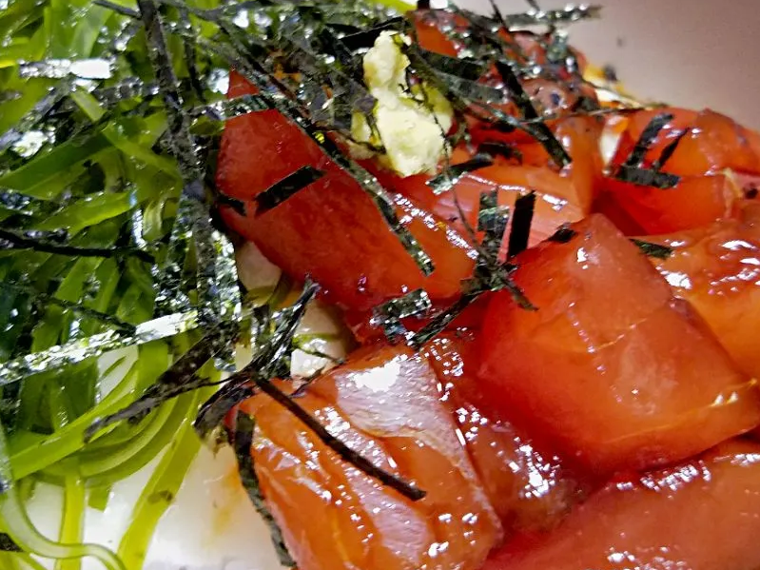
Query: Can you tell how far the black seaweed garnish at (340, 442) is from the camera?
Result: 13.8 centimeters
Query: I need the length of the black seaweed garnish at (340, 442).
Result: 2.3 centimeters
